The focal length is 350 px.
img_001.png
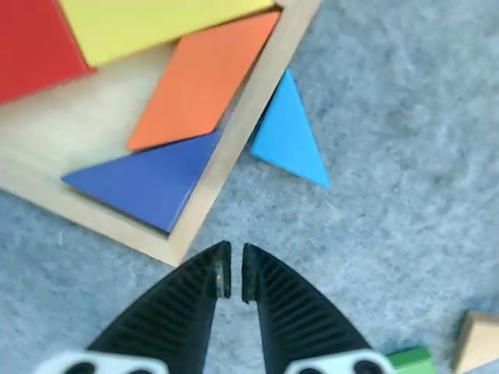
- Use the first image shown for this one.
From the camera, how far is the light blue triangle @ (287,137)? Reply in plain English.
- The light blue triangle @ (287,137) has a depth from the camera of 13.5 cm.
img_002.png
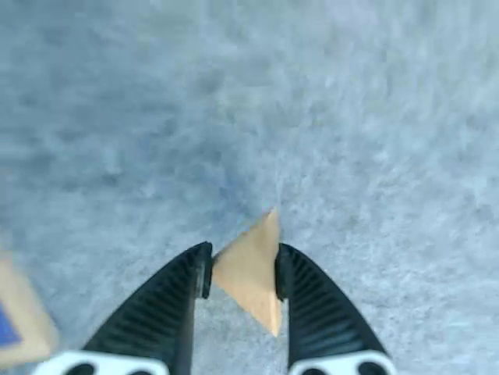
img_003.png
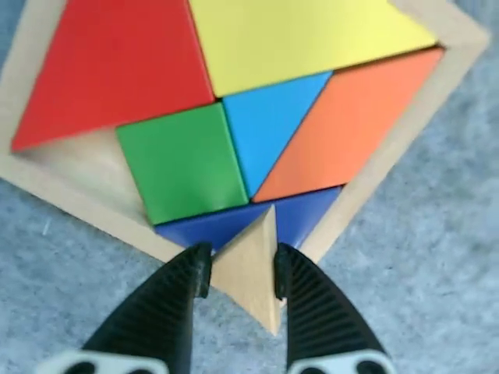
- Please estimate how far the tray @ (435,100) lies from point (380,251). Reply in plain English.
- The Euclidean distance from the tray @ (435,100) to point (380,251) measures 5.9 cm.
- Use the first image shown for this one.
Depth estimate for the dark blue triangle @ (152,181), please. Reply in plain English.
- The dark blue triangle @ (152,181) lies at roughly 14.0 cm from the camera.
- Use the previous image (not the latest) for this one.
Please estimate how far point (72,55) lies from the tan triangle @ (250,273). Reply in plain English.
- The distance from point (72,55) to the tan triangle @ (250,273) is 9.7 cm.
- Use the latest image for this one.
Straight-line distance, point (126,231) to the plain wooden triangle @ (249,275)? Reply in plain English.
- Point (126,231) and the plain wooden triangle @ (249,275) sit about 4.7 cm from each other.
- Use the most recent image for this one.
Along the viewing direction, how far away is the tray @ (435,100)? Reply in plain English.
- The camera sees the tray @ (435,100) at a depth of 11.2 cm.
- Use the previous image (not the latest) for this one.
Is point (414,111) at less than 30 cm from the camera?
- Yep.
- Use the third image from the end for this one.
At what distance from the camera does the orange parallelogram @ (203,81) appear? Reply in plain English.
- From where the picture was taken, the orange parallelogram @ (203,81) is about 12.7 cm away.
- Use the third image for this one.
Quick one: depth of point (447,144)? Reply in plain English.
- In camera coordinates, point (447,144) has a depth of 12.3 cm.
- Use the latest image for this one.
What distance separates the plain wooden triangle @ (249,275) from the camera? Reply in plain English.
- The estimated depth of the plain wooden triangle @ (249,275) from the camera is 11.8 cm.
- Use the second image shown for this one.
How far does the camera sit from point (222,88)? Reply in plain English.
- Point (222,88) appears at a camera distance of 12.6 cm.
